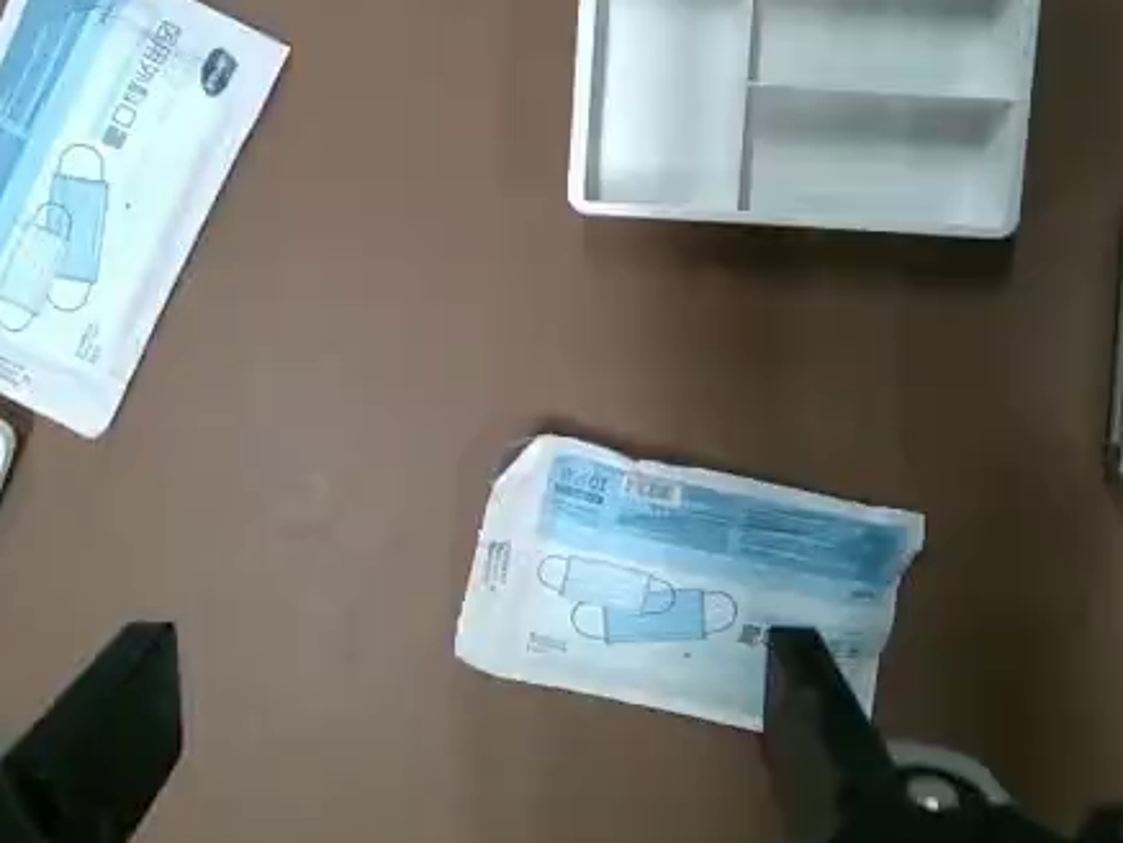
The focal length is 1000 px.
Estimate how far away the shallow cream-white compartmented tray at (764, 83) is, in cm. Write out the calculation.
Real size ≈ 23.5 cm
Edge pixels: (577, 71), (1029, 99)
Size in pixels = sqrt((1029 - 577)^2 + (99 - 71)^2) = 453 px
Depth = focal length * real size / size in pixels = 1000 * 23.5 / 453 = 51.9 cm
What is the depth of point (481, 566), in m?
0.567
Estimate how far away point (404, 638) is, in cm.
57.8
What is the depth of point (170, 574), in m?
0.576
